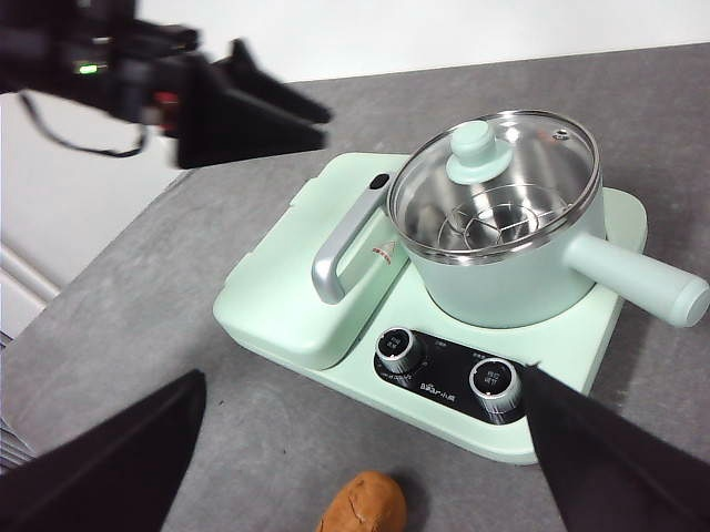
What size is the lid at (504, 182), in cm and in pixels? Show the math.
Actual span ≈ 15.0 cm
Edges: (395, 224), (596, 148)
Span in pixels = √((596 − 395)² + (224 − 148)²) = 215 px
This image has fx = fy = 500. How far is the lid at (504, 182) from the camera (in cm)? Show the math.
Distance = focal length × actual span / span in pixels = 500 × 15.0 / 215 = 34.9 cm
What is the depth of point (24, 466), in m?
0.08
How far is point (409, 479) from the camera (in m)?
0.40
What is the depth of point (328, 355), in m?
0.42
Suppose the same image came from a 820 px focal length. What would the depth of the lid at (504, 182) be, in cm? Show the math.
Distance = focal length × actual span / span in pixels = 820 × 15.0 / 215 = 57.2 cm
